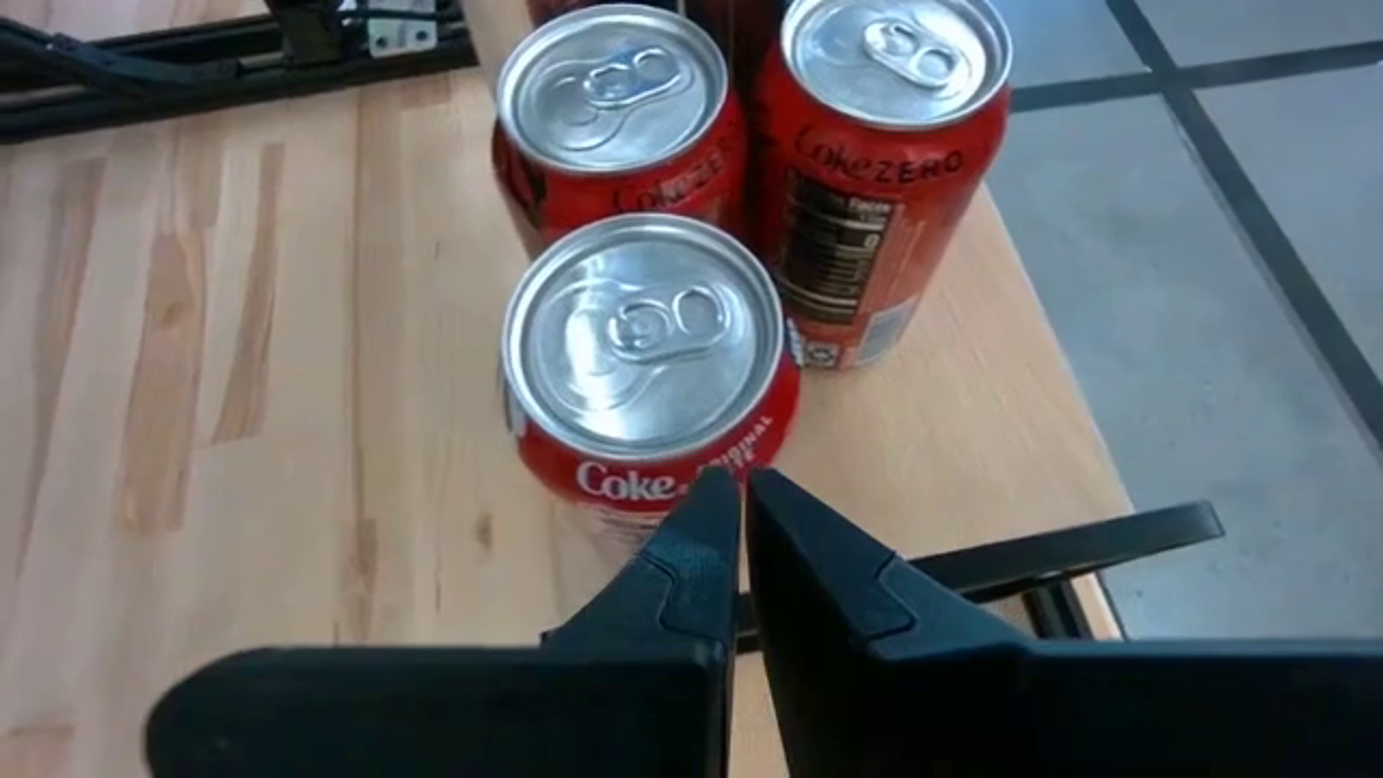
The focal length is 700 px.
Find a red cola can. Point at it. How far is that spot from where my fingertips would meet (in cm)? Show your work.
Where the fingertips would meet: pixel (755, 500), depth ≈ 10.9 cm
Red cola can: pixel (880, 98), depth ≈ 15.9 cm
Forward = object depth - fingertip depth = 15.9 - 10.9 = 5.0 cm
Right of the fingertips ≈ 3.4 cm
Down from the fingertips ≈ -8.3 cm
Distance = sqrt(forward^2 + right^2 + down^2) = sqrt(5.0^2 + 3.4^2 + (-8.3)^2) = 10.3 cm
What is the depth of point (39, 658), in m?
0.370
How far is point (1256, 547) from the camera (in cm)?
115.2
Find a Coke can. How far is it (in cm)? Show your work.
Position in the image: (645, 349)
Edge pixels: (516, 442), (770, 285)
Apparent size = sqrt((770 - 516)^2 + (442 - 285)^2) = 299 px
True size ≈ 5.8 cm
Depth = focal length * true size / apparent size = 700 * 5.8 / 299 = 13.6 cm
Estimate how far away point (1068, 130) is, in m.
1.545
